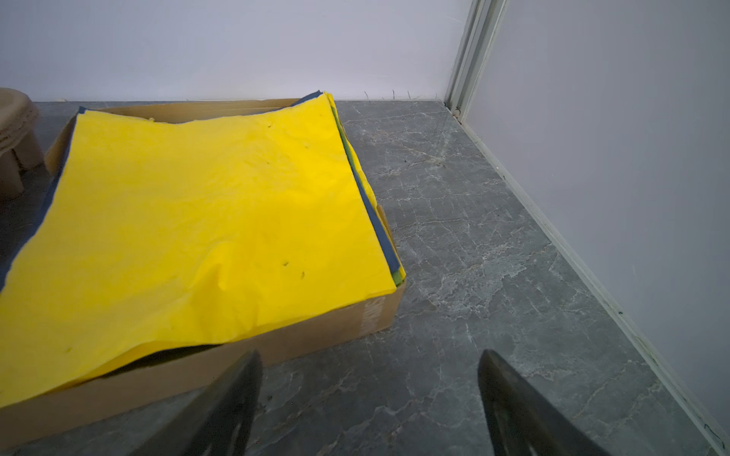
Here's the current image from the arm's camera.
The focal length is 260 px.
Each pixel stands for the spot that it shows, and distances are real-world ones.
The vector from point column 454, row 204 to point column 314, row 414 has a length of 20.6 cm.
From the lens, point column 526, row 417 is about 7.3 cm away.
Point column 219, row 357 and point column 629, row 99 are 35.0 cm apart.
In this photo, of point column 334, row 111 and point column 314, row 414, the one closer to the camera is point column 314, row 414.
Of point column 454, row 204 and point column 243, row 81, the camera is closer to point column 454, row 204.
Point column 219, row 357 lies at roughly 12.3 cm from the camera.
